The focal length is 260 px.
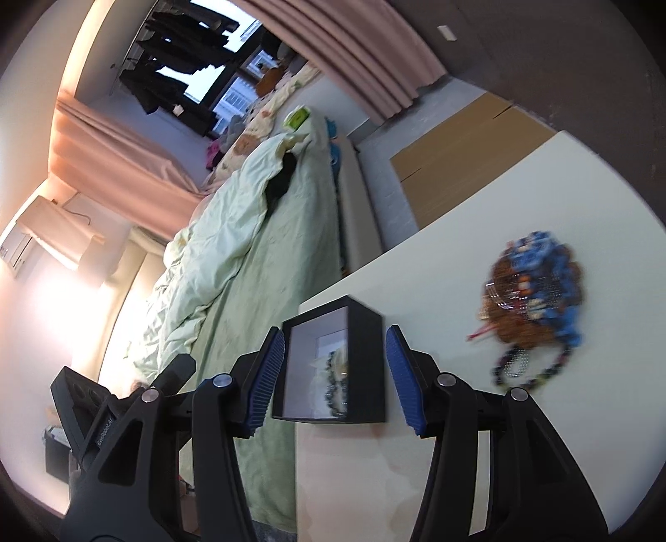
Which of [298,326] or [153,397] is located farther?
[298,326]

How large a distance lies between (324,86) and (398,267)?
1.560 meters

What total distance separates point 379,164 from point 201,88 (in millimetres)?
2185

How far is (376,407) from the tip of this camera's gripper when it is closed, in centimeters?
12.5

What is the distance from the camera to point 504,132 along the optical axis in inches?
30.00

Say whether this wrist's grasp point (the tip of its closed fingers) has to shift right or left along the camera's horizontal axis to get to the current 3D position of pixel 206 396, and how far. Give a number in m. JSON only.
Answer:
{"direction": "left", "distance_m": 0.041}

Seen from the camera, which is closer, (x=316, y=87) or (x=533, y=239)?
(x=533, y=239)

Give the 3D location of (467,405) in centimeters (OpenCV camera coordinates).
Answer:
(4.0, 4.2, 6.2)

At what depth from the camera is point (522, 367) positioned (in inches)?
5.73

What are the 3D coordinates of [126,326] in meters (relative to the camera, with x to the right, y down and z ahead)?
(-1.736, 0.496, 1.581)

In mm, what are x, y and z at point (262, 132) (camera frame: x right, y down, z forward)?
(-492, -933, 1552)

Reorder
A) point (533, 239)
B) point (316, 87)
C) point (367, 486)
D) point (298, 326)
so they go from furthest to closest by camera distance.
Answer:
point (316, 87), point (298, 326), point (367, 486), point (533, 239)

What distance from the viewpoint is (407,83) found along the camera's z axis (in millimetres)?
1208

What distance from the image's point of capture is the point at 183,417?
0.061m

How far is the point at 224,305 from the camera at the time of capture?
0.698 meters

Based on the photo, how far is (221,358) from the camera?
1.784 feet

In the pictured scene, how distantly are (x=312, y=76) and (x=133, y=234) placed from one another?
2.183 m

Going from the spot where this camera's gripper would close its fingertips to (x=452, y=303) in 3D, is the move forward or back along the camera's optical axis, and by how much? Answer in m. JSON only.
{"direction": "forward", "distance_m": 0.091}

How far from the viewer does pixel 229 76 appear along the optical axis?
1.906m

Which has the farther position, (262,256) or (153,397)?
(262,256)

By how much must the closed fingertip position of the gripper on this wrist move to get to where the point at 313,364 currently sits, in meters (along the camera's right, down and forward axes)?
(-0.027, 0.086, 0.178)

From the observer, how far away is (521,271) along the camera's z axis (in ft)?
0.493

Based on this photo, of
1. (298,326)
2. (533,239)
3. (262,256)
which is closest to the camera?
(533,239)

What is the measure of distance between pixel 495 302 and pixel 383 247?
2.835 ft

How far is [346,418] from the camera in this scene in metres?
0.179

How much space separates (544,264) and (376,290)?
0.195 metres

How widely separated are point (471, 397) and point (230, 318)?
63.4 centimetres
